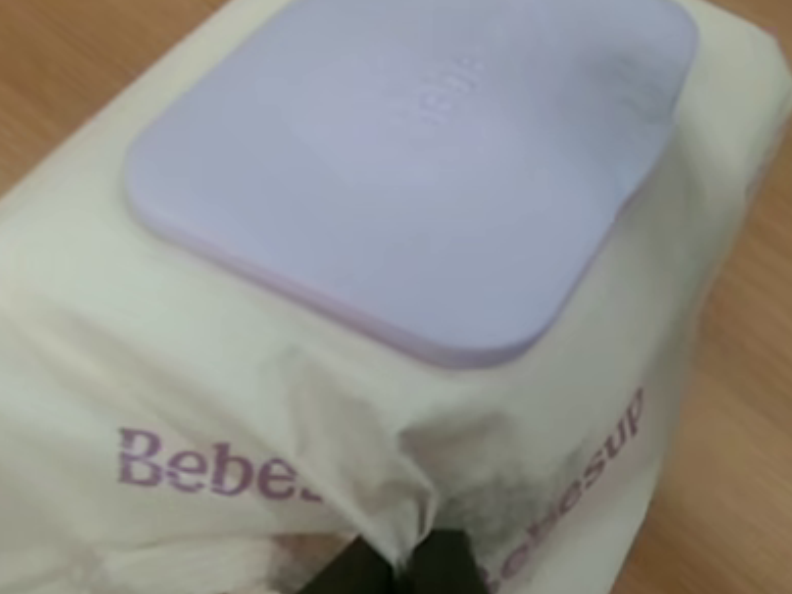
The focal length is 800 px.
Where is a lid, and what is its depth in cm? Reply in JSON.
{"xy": [417, 154], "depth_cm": 12.8}
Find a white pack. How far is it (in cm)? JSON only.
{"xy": [386, 311], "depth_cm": 11.2}
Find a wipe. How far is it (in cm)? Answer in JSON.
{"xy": [131, 433], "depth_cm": 11.3}
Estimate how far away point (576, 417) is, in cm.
13.1
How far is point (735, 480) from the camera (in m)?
0.21
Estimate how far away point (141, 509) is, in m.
0.12
